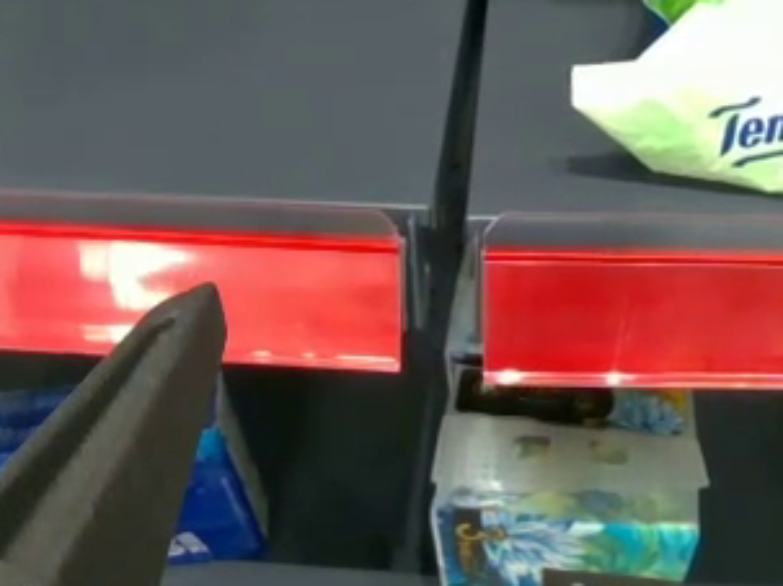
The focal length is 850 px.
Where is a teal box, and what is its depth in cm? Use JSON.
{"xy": [567, 525], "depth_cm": 42.5}
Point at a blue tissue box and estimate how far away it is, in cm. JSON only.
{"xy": [223, 512], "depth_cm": 58.1}
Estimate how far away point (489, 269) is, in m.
0.232
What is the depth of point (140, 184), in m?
0.246
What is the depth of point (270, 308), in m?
0.242
